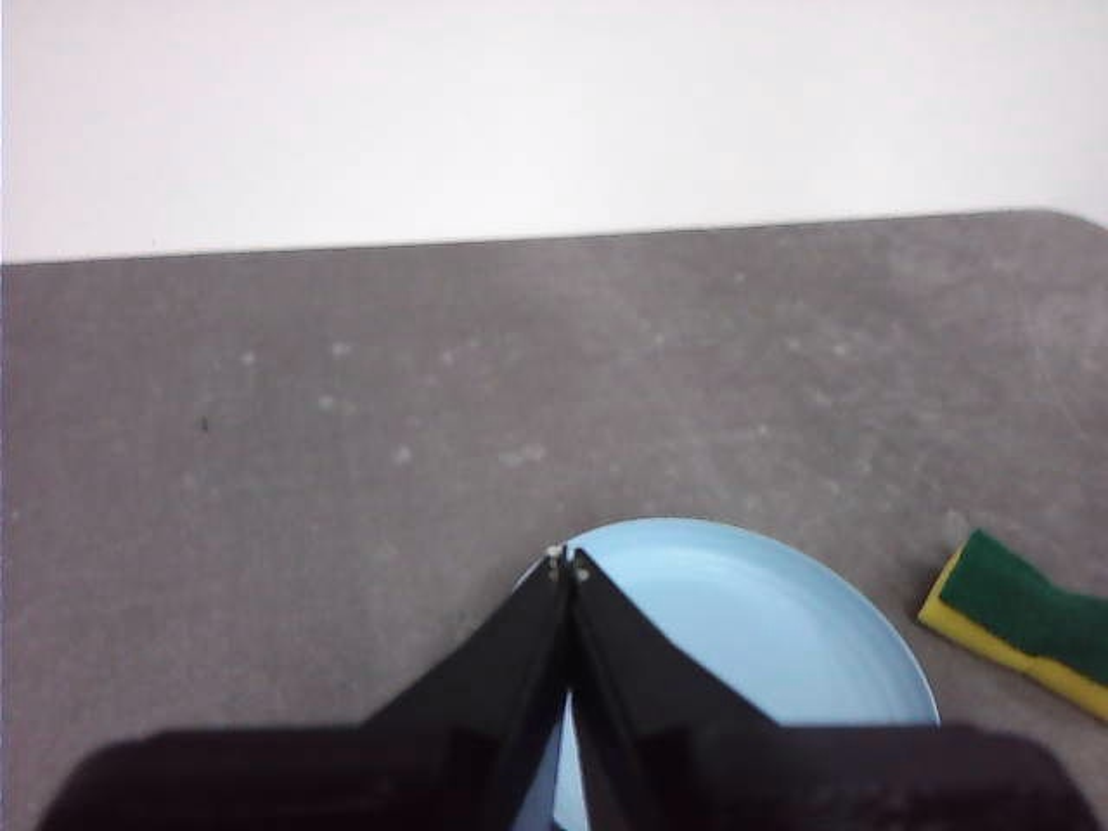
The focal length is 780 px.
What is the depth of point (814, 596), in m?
0.421
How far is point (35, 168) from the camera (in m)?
0.658
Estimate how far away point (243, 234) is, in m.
0.744
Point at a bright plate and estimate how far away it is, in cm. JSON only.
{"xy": [752, 606], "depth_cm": 42.2}
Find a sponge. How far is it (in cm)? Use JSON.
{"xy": [991, 601], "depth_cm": 40.7}
